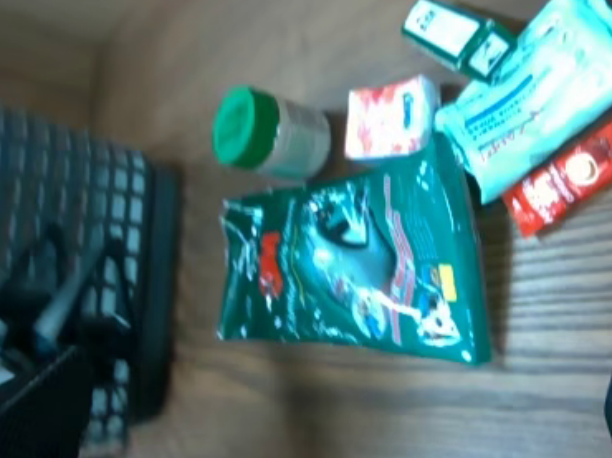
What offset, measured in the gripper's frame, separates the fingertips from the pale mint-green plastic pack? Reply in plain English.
4.6 in right, 0.3 in up and 8.4 in forward, relative to the hand.
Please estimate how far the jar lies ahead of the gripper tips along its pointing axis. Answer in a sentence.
That'd be 12.9 in.
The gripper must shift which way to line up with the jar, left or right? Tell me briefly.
Confirmed: left.
